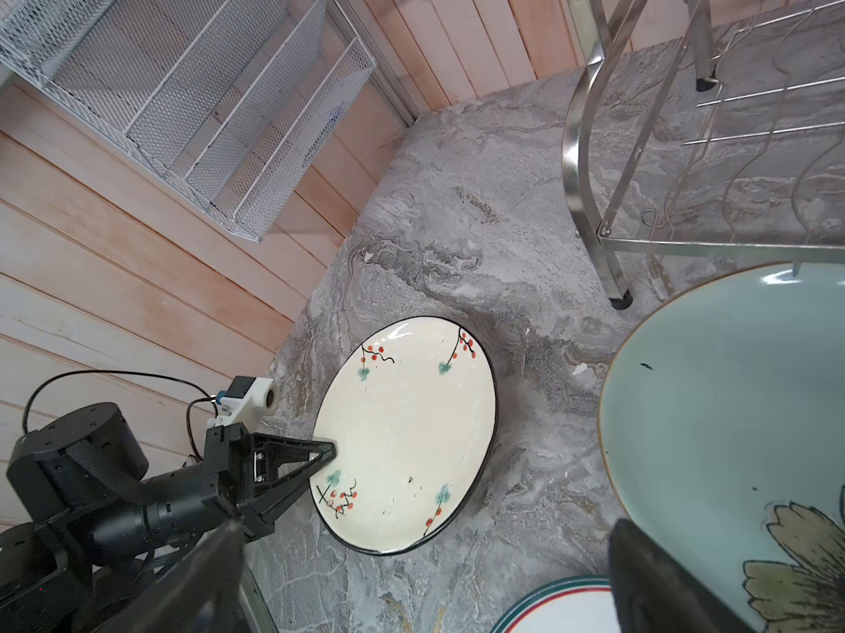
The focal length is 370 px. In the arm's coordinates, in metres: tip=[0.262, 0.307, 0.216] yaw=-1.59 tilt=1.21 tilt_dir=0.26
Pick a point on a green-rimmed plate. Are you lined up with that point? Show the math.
Green-rimmed plate: pixel (556, 631)
Going straight down, the gripper lands at: (630, 599)
Gap right in the image ≈ -0.046 m
Gap up in the image ≈ -0.014 m
Image right, in the arm's axes = (cos(yaw), sin(yaw)) = (cos(-1.59), sin(-1.59)) = (-0.019, -1.000)
Image up, in the arm's axes = (-sin(yaw), cos(yaw)) = (1.000, -0.019)
Move = gap right · image right + gap up · image up = -0.046 · (-0.019, -1.000) + (-0.014) · (1.000, -0.019) = (-0.013, 0.046) m
Target = tip + move = (0.262, 0.307) + (-0.013, 0.046) = (0.249, 0.353) m
Distance to move = √((-0.013)² + 0.046²) = 0.048 m
Lined up (within 0.02 m)? 0.048 ≥ 0.02, so no
